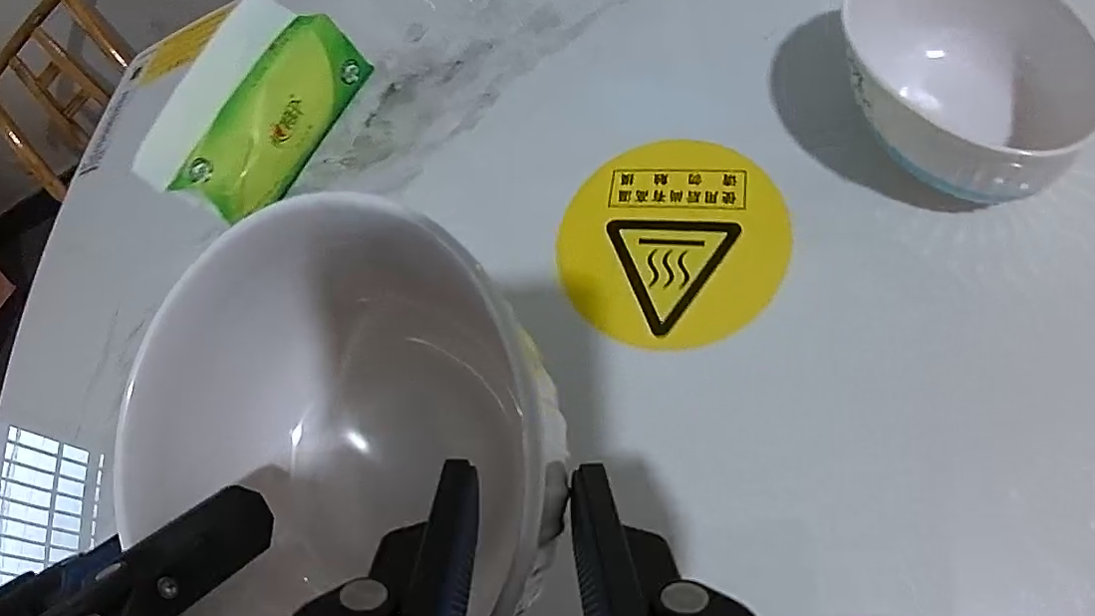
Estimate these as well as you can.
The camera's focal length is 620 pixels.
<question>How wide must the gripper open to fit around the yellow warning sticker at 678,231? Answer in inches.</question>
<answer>Roughly 3.8 in.</answer>
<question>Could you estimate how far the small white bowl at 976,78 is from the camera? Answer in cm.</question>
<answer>21.1 cm from the camera.</answer>
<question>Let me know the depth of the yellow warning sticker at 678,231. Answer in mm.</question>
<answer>I'd say 240 mm.</answer>
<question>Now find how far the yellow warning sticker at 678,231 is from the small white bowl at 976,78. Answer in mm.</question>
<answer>Close to 168 mm.</answer>
